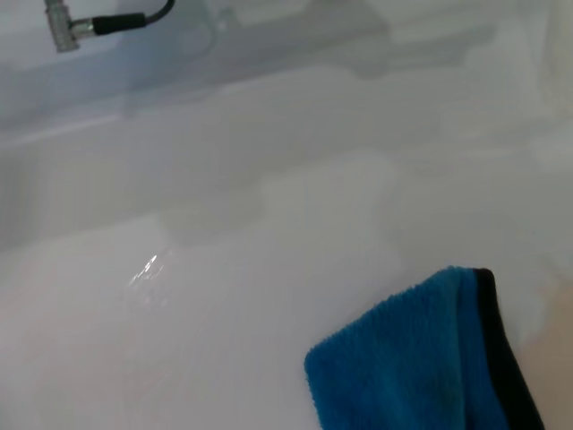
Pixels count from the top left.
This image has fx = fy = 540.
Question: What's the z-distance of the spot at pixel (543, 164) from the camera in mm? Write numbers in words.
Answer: two hundred fifty-six millimetres

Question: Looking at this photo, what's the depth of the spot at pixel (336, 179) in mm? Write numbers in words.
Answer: two hundred sixty-four millimetres

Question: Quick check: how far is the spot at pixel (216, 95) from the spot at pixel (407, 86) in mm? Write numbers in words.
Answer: ninety-nine millimetres

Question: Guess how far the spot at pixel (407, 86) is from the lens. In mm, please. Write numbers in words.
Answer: two hundred eighty-one millimetres

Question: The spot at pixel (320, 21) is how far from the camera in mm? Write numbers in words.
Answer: two hundred eighty-nine millimetres

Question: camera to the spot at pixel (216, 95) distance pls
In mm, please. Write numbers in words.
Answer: two hundred eighty-one millimetres

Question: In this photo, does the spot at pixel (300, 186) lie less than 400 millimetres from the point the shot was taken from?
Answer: yes

